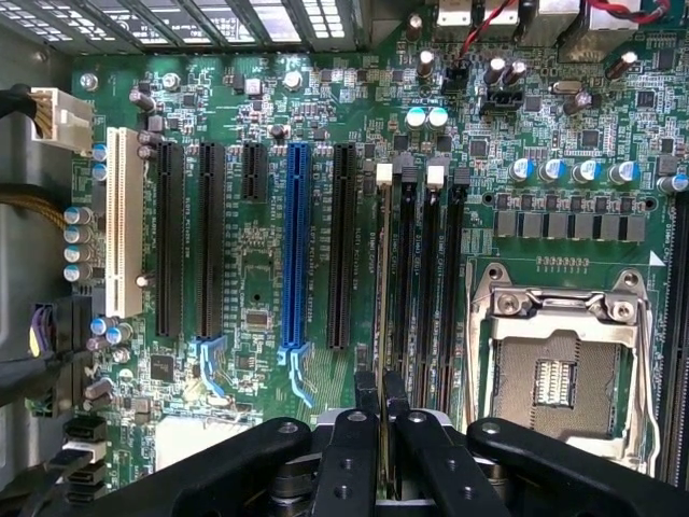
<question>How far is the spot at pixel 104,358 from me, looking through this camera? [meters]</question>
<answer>In camera coordinates, the spot at pixel 104,358 has a depth of 0.209 metres.</answer>
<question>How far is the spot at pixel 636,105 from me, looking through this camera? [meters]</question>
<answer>In camera coordinates, the spot at pixel 636,105 has a depth of 0.174 metres.</answer>
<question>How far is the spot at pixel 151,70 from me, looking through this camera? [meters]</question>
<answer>In camera coordinates, the spot at pixel 151,70 has a depth of 0.197 metres.</answer>
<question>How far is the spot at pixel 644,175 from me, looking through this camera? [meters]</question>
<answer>In camera coordinates, the spot at pixel 644,175 has a depth of 0.175 metres.</answer>
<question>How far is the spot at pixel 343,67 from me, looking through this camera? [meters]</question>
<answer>In camera coordinates, the spot at pixel 343,67 has a depth of 0.188 metres.</answer>
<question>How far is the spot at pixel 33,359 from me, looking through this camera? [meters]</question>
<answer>In camera coordinates, the spot at pixel 33,359 has a depth of 0.154 metres.</answer>
